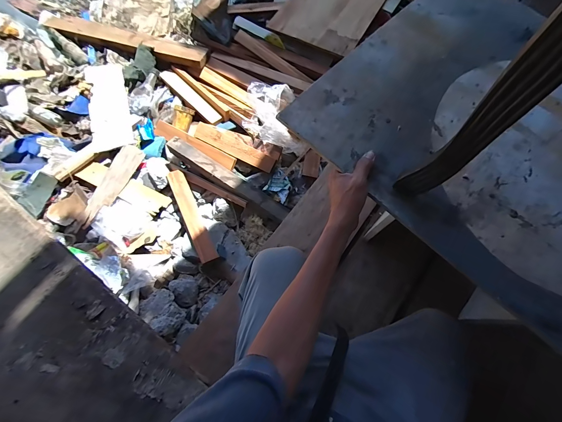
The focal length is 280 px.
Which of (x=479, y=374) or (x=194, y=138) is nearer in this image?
(x=479, y=374)

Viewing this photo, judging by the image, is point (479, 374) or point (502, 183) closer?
point (502, 183)

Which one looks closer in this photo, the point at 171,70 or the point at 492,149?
the point at 492,149

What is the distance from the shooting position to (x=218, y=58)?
1175 mm

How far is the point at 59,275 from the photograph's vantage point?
47.6 centimetres

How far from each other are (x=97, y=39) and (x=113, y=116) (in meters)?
0.404

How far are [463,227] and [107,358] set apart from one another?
1.935 feet

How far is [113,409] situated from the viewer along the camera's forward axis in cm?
42.1

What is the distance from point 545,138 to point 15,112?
1.599 m

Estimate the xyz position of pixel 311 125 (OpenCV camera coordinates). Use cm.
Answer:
(5.3, -14.9, 49.6)

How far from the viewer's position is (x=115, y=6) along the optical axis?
1282 millimetres

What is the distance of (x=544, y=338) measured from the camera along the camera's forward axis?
40.6 cm

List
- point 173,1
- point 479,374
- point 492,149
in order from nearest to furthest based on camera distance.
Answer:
1. point 492,149
2. point 479,374
3. point 173,1

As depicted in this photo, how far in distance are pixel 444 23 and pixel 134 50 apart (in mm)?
1136

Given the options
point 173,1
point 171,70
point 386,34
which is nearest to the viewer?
point 386,34

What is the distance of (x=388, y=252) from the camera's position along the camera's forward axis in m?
0.826

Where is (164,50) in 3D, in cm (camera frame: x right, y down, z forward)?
(-46.0, -63.2, 112.0)

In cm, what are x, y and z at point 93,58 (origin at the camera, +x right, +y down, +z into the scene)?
(-77.0, -62.4, 116.6)

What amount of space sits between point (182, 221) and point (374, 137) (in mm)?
687

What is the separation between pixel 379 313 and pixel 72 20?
167.5 centimetres

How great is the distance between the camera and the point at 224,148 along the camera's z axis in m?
0.979

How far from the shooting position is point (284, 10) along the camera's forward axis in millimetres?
1213

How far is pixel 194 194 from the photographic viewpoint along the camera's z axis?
99.3 cm
